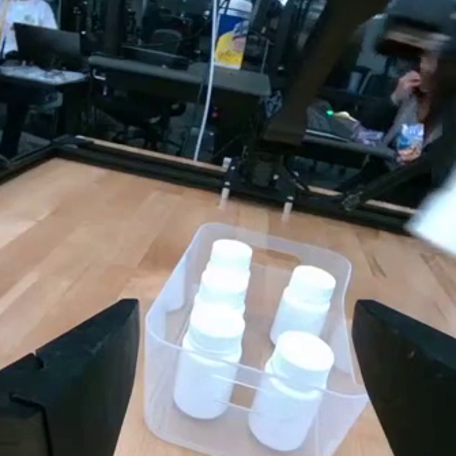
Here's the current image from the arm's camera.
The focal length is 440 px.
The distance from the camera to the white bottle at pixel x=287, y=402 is 246 mm.
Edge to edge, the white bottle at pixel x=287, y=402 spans 34 mm.
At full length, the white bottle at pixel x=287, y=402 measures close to 73 mm.
